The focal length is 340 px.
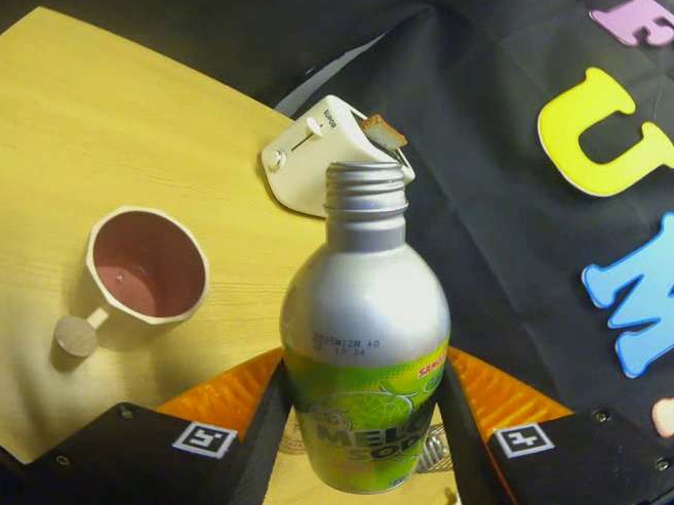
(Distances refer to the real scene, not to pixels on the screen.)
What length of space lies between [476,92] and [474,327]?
604 millimetres

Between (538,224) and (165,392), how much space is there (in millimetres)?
669

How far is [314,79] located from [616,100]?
80.2cm

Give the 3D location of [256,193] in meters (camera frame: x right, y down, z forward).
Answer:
(-0.111, -0.092, 0.448)

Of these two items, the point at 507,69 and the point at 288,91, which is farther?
the point at 288,91

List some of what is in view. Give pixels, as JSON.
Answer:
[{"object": "pale wooden bench", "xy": [13, 148]}]

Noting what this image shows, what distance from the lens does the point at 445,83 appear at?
68.4 cm

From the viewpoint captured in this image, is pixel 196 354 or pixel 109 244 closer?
pixel 109 244

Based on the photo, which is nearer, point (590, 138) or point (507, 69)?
point (590, 138)

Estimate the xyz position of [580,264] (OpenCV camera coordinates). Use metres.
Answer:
(0.467, 0.040, 0.530)

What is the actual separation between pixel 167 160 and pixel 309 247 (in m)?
0.229

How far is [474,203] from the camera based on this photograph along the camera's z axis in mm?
649

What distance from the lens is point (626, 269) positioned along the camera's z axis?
0.474 meters

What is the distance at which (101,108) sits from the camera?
303 millimetres

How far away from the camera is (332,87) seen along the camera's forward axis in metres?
0.850

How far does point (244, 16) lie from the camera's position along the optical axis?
1.822 ft

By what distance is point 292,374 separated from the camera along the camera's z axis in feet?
0.385

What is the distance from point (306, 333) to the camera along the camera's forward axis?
0.342 feet
